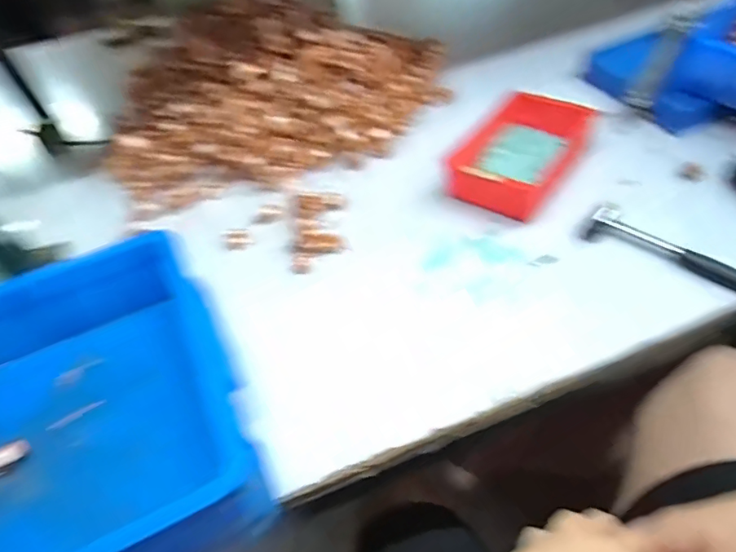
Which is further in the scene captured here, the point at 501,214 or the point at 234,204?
the point at 234,204

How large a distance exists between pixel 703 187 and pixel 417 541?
0.58 m

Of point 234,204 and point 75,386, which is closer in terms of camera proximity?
point 75,386

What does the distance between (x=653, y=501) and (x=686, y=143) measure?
1.622 feet

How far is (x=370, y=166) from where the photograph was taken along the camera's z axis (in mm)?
753

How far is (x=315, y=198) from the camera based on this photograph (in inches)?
27.04

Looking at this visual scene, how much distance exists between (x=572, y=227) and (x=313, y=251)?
321 mm

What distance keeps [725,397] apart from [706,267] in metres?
0.14

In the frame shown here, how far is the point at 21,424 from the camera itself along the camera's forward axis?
1.665 ft

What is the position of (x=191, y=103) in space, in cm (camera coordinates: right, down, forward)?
(-25.3, -24.8, 76.6)

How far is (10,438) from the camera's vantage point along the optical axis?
0.50m

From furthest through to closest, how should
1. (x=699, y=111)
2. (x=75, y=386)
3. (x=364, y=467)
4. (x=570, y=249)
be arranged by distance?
(x=699, y=111) → (x=570, y=249) → (x=75, y=386) → (x=364, y=467)

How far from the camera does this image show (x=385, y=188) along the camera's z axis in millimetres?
746

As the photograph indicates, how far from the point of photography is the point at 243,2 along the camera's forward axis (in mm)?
758

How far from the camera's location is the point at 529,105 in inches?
27.69

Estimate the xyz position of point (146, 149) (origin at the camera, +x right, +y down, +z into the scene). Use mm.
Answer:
(-316, -180, 764)

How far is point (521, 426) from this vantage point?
71.7 centimetres

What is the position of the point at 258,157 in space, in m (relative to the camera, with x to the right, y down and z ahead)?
(-0.150, -0.165, 0.731)

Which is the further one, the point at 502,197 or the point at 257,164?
the point at 257,164

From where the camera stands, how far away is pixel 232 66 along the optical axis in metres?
0.73

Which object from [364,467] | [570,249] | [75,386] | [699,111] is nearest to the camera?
[364,467]

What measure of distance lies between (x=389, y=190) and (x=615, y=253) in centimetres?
32.8

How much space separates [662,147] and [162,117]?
0.73 metres
